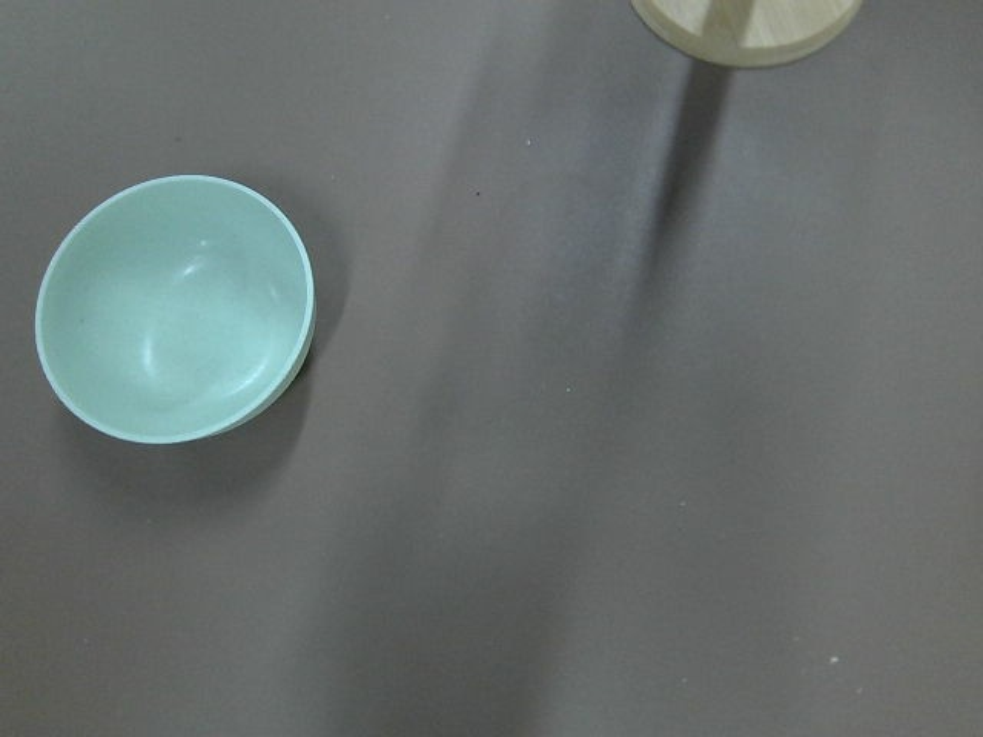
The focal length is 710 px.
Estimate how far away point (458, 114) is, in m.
0.42
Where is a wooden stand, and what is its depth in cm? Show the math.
Location: (748, 23)
Opposite edges: (655, 34), (839, 34)
Span in the image = 839 - 655 = 184 px
True span ≈ 10.8 cm
Distance = focal length · true span / span in the image = 710 · 10.8 / 184 = 41.7 cm
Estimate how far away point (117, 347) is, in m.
0.38
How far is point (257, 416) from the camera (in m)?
0.39
